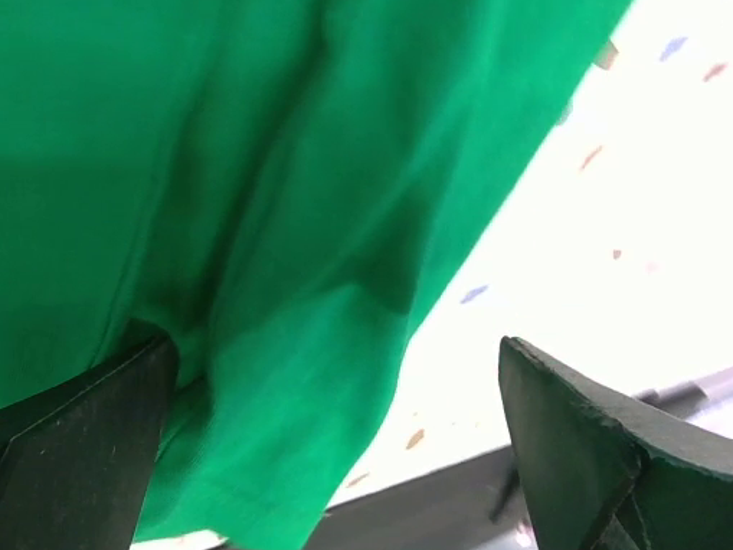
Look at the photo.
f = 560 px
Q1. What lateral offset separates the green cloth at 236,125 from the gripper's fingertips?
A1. Left 1.8 cm

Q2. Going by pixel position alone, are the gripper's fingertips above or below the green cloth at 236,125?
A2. Below

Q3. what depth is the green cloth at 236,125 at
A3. 11.6 cm

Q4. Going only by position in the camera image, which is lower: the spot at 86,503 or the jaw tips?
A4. The spot at 86,503

